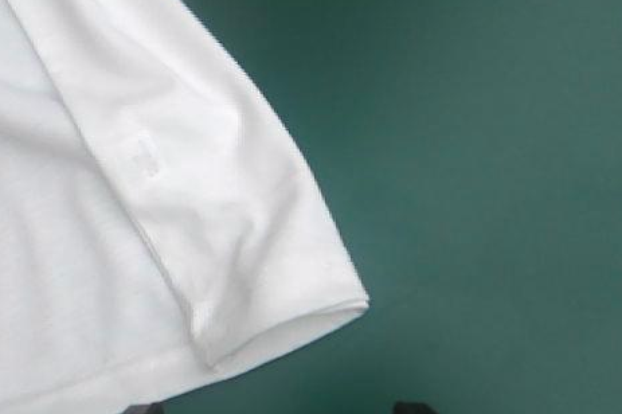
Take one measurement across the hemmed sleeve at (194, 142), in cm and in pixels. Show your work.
Real span ≈ 7.5 cm
Opposite edges: (112, 187), (266, 104)
Span in pixels = sqrt((266 - 112)^2 + (187 - 104)^2) = 175 px
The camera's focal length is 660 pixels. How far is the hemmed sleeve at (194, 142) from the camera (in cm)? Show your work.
Distance from the camera = focal length * real span / span in pixels = 660 * 7.5 / 175 = 28.3 cm
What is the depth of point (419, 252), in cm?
26.6
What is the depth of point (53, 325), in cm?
27.6
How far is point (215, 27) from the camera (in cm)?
29.8
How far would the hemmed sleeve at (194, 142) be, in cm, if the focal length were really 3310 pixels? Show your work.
Distance from the camera = focal length * real span / span in pixels = 3310 * 7.5 / 175 = 141.9 cm
